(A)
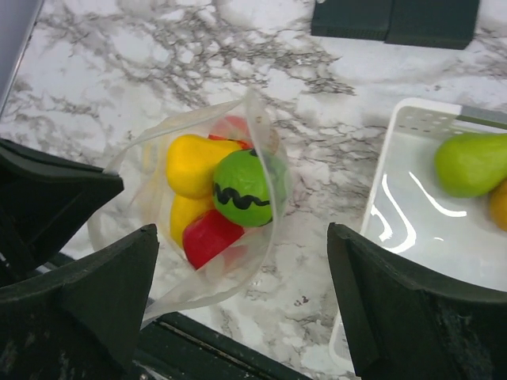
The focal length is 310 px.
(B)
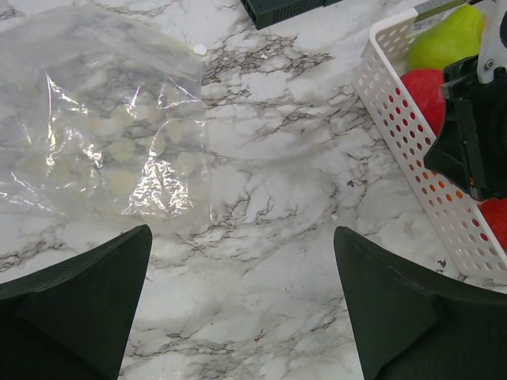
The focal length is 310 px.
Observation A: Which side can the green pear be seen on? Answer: Right
